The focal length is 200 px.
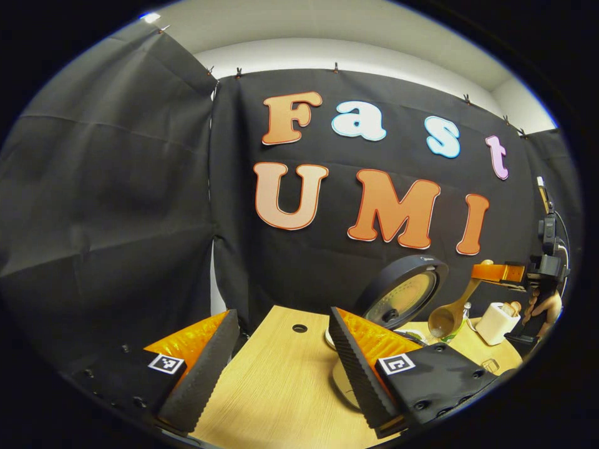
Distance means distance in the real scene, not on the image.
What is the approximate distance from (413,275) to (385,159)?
62.0cm

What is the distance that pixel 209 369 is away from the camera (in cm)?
7.2

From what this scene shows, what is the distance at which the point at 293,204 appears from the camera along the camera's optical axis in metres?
0.861

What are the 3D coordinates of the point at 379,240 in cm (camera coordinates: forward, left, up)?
(79.2, -34.0, -7.4)

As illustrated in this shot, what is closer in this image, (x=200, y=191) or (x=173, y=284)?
(x=173, y=284)

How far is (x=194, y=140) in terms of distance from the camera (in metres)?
0.766

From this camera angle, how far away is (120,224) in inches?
16.42

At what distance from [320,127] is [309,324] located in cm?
96.9

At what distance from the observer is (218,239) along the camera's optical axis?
3.186 feet

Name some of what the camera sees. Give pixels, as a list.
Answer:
- white toaster (496, 321)
- wooden spoon (447, 318)

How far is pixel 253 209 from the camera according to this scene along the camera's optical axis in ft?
3.095

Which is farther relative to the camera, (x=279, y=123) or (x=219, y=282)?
(x=219, y=282)

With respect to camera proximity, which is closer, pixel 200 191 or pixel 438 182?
pixel 438 182

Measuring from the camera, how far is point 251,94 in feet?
2.724

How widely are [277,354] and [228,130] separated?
44.75 inches

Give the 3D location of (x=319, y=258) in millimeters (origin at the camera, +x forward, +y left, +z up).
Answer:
(866, -88, -170)

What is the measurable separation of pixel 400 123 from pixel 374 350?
0.975 meters

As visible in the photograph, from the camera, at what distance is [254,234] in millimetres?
970
